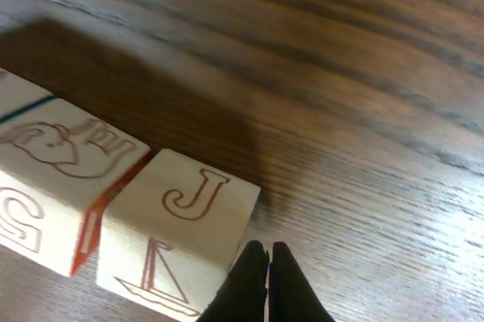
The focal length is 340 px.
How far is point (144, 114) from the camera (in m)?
0.10
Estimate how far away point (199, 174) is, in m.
0.09
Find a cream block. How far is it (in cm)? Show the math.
Position in the image: (178, 215)
Endpoints: (108, 206), (232, 259)
Apparent size = sqrt((232 - 108)^2 + (259 - 206)^2) = 135 px
Actual size: about 3.0 cm
Distance = focal length * actual size / apparent size = 340 * 3.0 / 135 = 7.6 cm
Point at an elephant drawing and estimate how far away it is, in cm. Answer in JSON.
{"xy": [84, 150], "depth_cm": 8.4}
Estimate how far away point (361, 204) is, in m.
0.09
